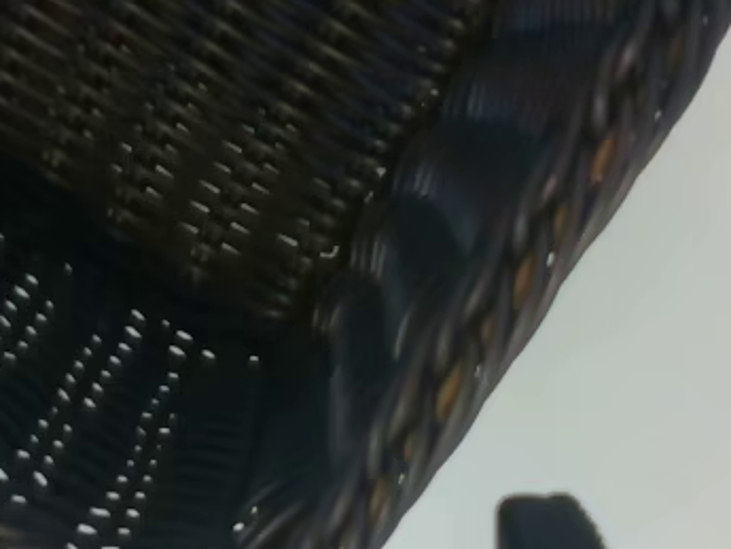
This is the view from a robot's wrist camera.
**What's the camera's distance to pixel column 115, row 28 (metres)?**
0.279 m

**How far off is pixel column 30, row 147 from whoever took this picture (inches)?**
11.3 in

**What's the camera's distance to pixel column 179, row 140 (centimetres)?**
28.3 cm

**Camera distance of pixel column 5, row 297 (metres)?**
0.270 m

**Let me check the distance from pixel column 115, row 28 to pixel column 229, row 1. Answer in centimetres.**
3.2 cm

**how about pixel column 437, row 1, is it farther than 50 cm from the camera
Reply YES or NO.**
NO

